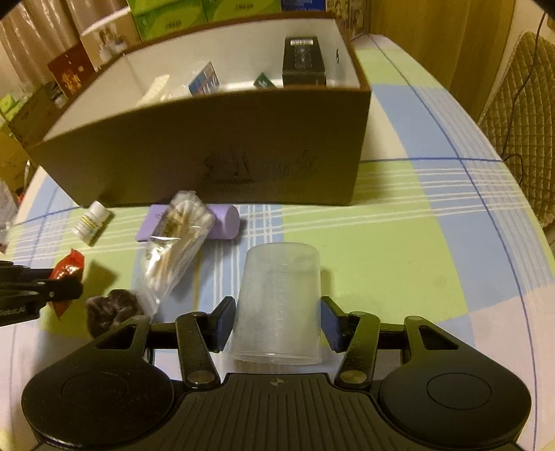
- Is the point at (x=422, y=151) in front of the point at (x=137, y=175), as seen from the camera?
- Nope.
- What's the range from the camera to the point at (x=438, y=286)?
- 7.2 inches.
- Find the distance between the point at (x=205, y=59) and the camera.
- 12.5 inches.
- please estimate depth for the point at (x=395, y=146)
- 10.3 inches.
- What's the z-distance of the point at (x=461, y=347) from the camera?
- 2.4 inches.
